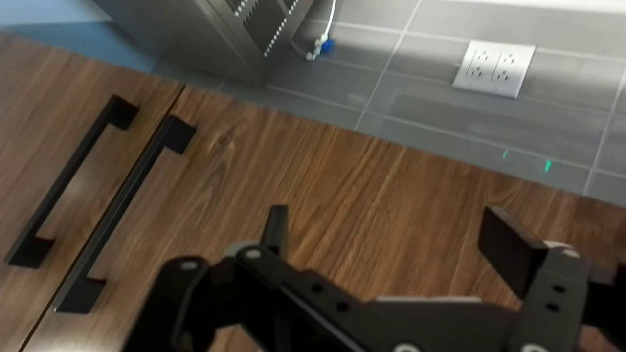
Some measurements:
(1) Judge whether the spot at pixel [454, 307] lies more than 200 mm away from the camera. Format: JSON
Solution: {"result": false}
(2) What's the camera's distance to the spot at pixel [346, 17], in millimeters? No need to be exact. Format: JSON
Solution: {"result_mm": 941}
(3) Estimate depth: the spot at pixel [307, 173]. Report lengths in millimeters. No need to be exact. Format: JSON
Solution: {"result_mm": 329}
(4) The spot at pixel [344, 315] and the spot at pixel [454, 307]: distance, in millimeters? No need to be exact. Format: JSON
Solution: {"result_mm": 32}
